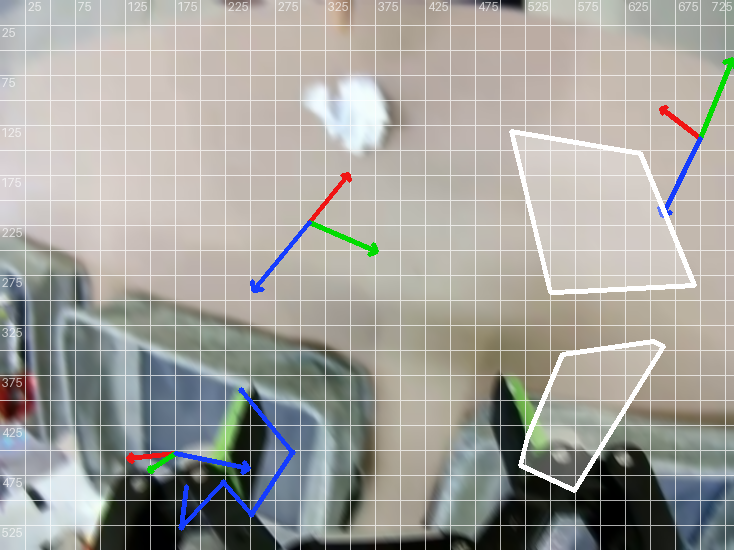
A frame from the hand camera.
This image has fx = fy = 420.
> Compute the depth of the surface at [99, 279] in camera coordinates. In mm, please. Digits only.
410
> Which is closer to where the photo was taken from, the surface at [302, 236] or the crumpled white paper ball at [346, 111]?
crumpled white paper ball at [346, 111]
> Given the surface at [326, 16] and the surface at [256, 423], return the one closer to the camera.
surface at [256, 423]
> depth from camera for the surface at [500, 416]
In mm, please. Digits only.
128
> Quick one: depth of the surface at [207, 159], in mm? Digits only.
342
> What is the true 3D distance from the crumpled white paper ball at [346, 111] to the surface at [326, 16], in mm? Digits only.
108
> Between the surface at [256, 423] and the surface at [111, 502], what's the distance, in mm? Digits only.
56
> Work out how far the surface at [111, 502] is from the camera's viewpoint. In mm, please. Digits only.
78
